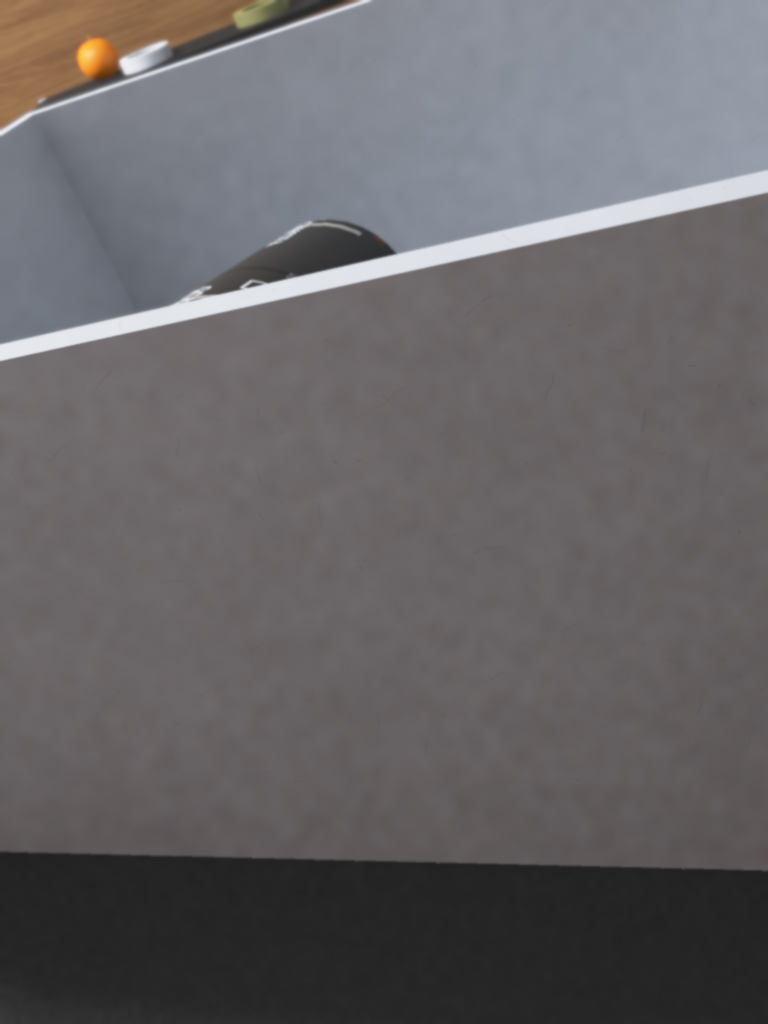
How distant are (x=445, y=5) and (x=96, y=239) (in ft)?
0.710

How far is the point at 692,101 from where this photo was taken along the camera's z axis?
1.293ft

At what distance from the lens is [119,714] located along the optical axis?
0.250 m

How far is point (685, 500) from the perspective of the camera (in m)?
0.167

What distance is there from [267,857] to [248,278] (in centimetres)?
17.4

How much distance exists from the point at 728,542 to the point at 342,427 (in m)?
0.073

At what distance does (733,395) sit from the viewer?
152 millimetres

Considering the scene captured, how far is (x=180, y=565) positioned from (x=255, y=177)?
0.305 meters

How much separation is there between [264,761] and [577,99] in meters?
0.308

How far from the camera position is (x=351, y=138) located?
43.5 cm

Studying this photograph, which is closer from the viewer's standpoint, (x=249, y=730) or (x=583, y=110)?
(x=249, y=730)

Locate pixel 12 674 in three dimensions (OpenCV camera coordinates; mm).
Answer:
(-98, 43, 249)

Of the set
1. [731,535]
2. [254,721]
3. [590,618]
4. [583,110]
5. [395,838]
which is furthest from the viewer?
[583,110]

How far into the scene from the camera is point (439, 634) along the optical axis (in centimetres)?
20.3

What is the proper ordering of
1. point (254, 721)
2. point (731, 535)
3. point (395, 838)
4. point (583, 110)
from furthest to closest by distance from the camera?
point (583, 110) → point (395, 838) → point (254, 721) → point (731, 535)

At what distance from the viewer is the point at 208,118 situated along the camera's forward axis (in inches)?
17.48

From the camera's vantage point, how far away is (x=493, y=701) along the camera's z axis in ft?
0.700

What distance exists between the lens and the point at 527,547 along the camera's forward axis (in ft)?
0.597

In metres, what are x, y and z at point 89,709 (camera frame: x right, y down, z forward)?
(-0.078, 0.053, 0.252)

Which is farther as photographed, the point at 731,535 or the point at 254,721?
the point at 254,721

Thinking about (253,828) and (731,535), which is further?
(253,828)

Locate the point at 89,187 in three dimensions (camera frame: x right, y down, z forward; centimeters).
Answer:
(-15.0, -16.5, 48.1)

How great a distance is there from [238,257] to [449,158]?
0.123 metres
